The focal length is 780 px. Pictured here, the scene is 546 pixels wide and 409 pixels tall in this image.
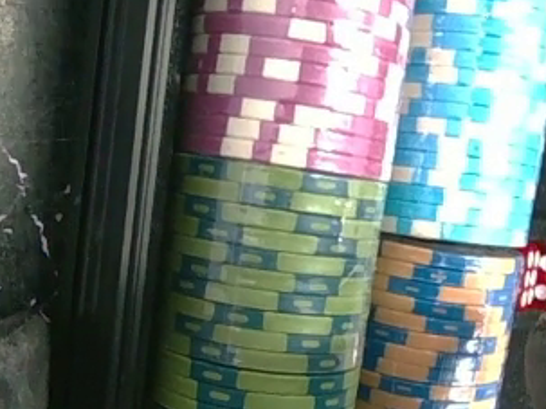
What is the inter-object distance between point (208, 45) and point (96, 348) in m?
0.053

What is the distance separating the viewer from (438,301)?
152 millimetres

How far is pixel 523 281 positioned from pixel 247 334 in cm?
9.4

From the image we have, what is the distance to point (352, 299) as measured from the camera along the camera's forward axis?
5.24 inches

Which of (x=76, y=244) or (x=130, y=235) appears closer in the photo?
(x=130, y=235)

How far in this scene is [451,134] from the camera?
0.489ft

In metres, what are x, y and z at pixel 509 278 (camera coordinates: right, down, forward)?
(0.048, 0.015, 0.157)

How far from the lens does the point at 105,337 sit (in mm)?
130

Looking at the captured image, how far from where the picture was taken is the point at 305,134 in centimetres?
12.4

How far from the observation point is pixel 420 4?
0.151 metres

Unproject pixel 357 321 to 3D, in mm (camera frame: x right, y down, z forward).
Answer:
(15, 21, 136)

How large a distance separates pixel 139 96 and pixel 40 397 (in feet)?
0.185

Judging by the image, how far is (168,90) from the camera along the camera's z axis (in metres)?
0.127

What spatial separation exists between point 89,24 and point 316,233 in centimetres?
6.0

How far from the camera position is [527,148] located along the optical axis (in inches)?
6.05

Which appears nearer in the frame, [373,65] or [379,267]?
[373,65]

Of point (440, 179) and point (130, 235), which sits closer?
point (130, 235)

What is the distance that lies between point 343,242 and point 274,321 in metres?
0.017

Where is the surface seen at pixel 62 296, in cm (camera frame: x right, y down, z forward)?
(-4.0, 1.8, 14.9)

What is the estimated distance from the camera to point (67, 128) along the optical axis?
0.490 ft

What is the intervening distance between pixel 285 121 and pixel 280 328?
0.034m
